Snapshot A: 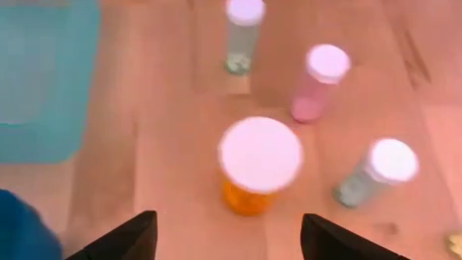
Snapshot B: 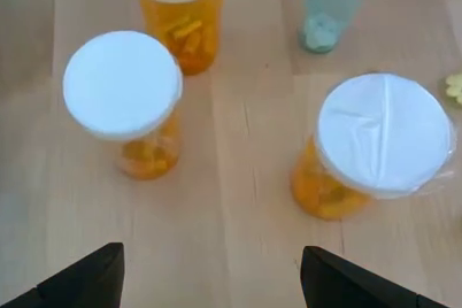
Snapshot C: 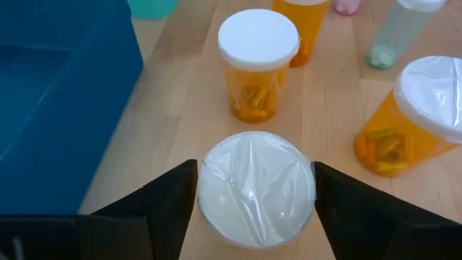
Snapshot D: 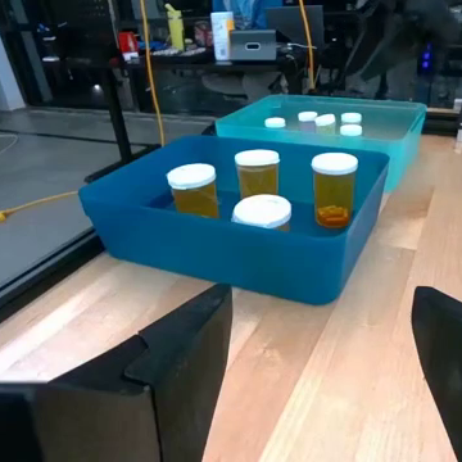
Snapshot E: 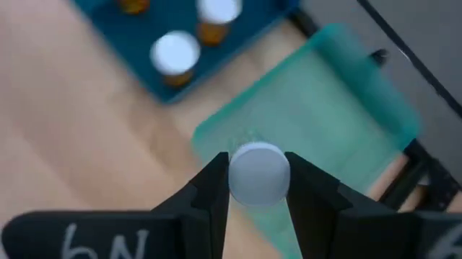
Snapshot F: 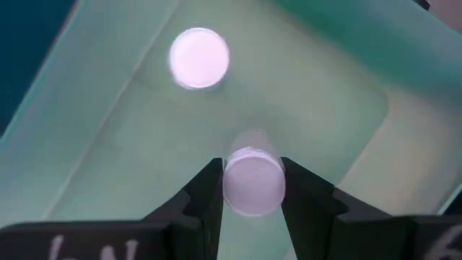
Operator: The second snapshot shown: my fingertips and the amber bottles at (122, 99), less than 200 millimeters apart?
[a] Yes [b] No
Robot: a
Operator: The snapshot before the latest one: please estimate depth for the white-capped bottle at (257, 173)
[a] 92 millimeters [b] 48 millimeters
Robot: a
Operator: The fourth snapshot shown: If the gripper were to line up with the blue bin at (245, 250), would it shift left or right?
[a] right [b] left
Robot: b
